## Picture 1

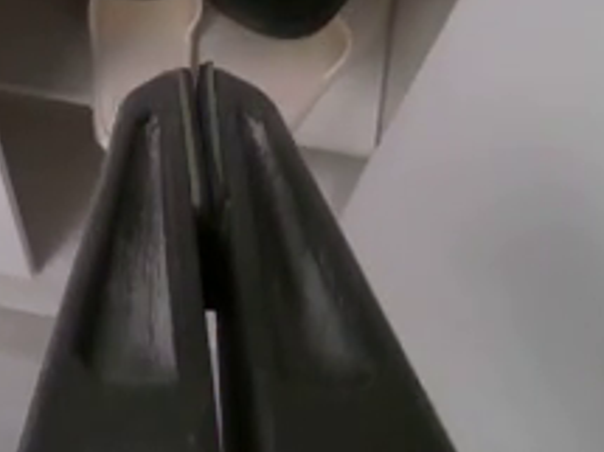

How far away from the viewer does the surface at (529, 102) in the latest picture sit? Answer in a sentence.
The surface at (529, 102) in the latest picture sits 47.0 cm from the camera.
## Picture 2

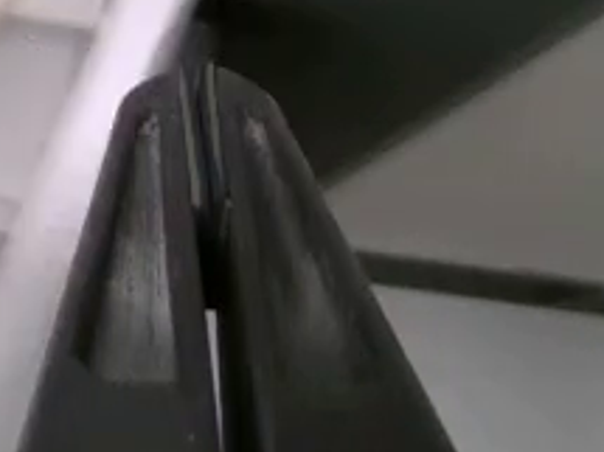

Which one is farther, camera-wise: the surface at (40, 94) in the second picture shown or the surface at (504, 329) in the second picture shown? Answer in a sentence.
Checking the surface at (40, 94) in the second picture shown against the surface at (504, 329) in the second picture shown, the farther from the camera turns out to be the surface at (504, 329) in the second picture shown.
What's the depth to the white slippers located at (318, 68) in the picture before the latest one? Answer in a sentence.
The camera depth at the white slippers located at (318, 68) in the picture before the latest one is 76.0 cm.
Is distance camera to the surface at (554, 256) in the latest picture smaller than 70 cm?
No.
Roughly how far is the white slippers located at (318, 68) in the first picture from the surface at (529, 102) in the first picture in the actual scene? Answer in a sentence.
The actual distance between the white slippers located at (318, 68) in the first picture and the surface at (529, 102) in the first picture is close to 31.3 cm.
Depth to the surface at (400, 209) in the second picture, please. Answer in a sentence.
The z-distance from the camera to the surface at (400, 209) in the second picture is 80.5 cm.
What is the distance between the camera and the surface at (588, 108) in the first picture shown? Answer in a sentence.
Seen from the camera, the surface at (588, 108) in the first picture shown lies at a depth of 43.4 cm.
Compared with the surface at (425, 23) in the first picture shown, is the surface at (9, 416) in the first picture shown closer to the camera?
No.
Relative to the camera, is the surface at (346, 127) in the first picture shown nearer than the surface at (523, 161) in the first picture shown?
No.
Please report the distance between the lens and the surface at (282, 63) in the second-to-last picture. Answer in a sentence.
The camera is separated from the surface at (282, 63) in the second-to-last picture by 75.1 cm.
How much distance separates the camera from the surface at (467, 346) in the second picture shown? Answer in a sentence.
The camera is separated from the surface at (467, 346) in the second picture shown by 118.2 cm.
